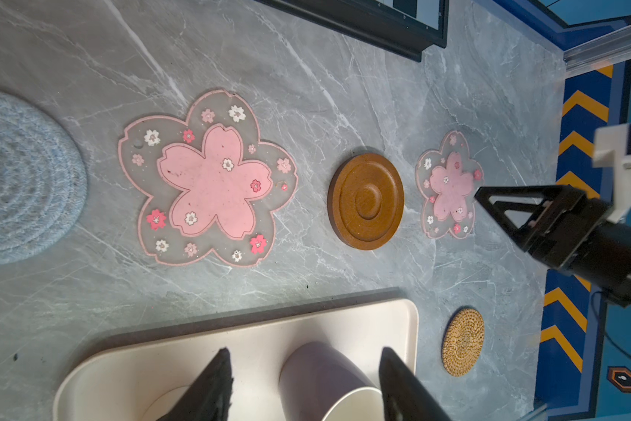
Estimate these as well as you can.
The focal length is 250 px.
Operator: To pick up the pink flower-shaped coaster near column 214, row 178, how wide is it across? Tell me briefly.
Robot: Around 13.8 centimetres, I'd say.
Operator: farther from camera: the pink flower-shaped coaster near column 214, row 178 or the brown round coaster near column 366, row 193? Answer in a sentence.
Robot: The brown round coaster lies farther out.
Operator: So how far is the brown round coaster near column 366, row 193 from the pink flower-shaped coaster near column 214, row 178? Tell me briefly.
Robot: Estimated: 17.4 centimetres.
